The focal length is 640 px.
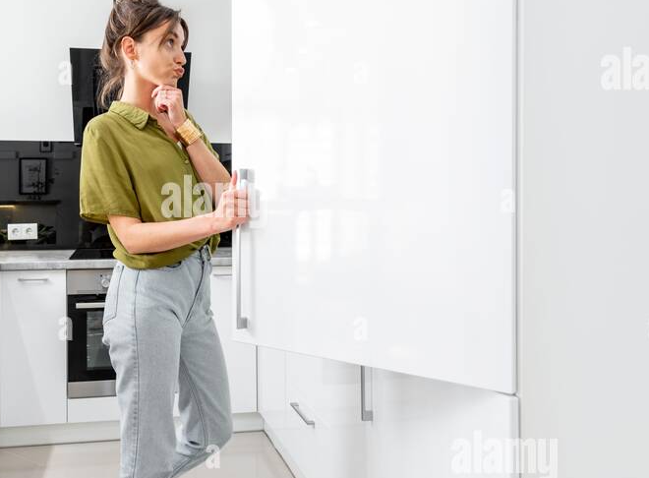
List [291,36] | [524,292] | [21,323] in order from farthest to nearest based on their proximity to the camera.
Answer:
[21,323]
[291,36]
[524,292]

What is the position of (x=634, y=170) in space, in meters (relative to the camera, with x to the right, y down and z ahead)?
(0.50, -0.11, 1.16)

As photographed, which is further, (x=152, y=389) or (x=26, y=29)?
(x=26, y=29)

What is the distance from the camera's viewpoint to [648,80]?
1.17m

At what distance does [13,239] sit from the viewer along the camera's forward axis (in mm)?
3256

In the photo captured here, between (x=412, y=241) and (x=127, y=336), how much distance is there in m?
0.73

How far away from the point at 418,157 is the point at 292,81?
33 cm

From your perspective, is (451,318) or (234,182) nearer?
(451,318)

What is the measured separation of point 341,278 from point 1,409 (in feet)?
7.21

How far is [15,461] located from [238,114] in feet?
6.76

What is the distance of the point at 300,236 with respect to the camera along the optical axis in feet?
4.30

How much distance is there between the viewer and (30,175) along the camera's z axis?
3.28m

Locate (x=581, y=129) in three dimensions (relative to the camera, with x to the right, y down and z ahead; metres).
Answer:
(0.40, -0.18, 1.12)

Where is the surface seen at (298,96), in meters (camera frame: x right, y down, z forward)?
(-0.06, -0.28, 1.29)

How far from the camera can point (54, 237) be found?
11.0ft

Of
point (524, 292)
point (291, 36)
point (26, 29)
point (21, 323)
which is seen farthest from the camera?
point (26, 29)

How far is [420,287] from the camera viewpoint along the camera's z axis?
1.16 metres

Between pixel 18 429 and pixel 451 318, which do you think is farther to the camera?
pixel 18 429

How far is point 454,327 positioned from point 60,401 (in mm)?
2280

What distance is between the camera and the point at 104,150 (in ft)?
4.68

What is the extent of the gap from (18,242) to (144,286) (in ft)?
7.18

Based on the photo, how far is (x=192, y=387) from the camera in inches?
64.5

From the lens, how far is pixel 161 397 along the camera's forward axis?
4.91ft
